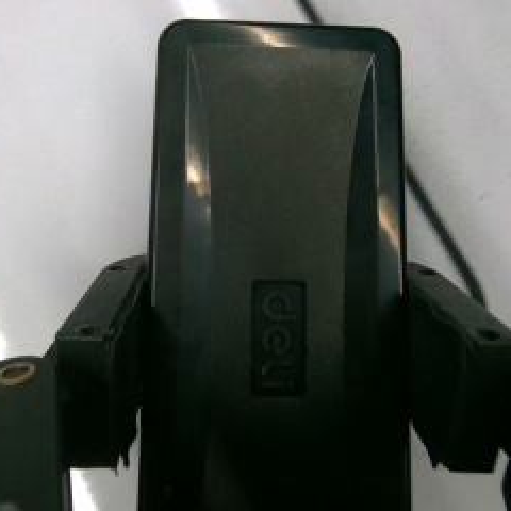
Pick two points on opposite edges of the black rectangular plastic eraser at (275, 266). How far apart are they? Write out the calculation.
Actual span ≈ 4.2 cm
Edges: (150, 266), (403, 266)
Apparent span = 403 − 150 = 253 px
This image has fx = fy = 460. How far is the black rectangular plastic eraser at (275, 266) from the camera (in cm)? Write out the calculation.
Depth = focal length × actual span / apparent span = 460 × 4.2 / 253 = 7.6 cm
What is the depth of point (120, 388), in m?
0.07
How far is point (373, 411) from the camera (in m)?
0.07
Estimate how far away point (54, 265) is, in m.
0.11
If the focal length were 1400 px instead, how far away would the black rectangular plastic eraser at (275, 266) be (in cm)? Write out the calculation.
Depth = focal length × actual span / apparent span = 1400 × 4.2 / 253 = 23.2 cm
